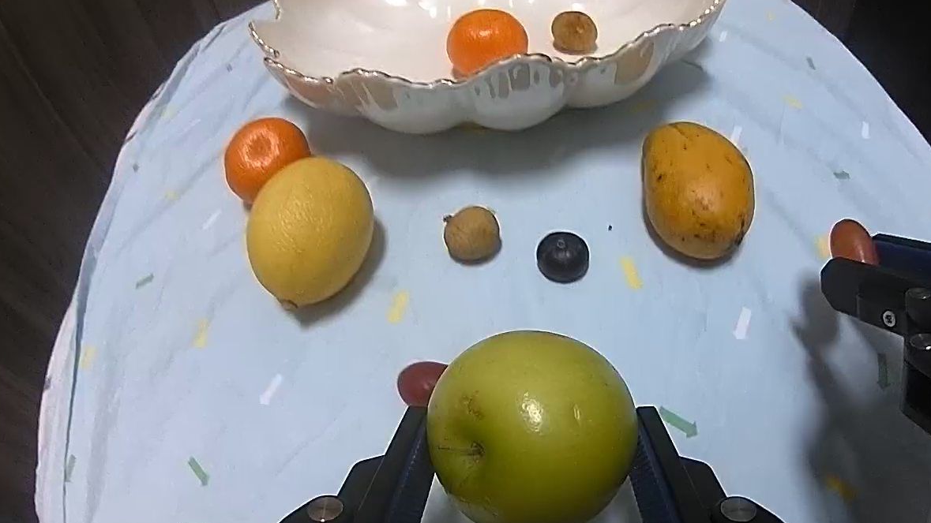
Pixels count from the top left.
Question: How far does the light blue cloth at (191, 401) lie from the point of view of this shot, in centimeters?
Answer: It's about 17.3cm away.

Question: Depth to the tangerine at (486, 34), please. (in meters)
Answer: It's 0.236m away.

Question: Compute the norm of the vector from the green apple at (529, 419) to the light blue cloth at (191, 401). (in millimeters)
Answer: It comes to 172mm.

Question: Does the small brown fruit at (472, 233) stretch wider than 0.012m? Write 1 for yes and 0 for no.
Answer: 1

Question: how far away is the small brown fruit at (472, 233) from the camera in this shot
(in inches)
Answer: The camera is 7.6in from the small brown fruit at (472, 233).

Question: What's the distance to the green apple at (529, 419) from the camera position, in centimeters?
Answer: 9.0cm or so.

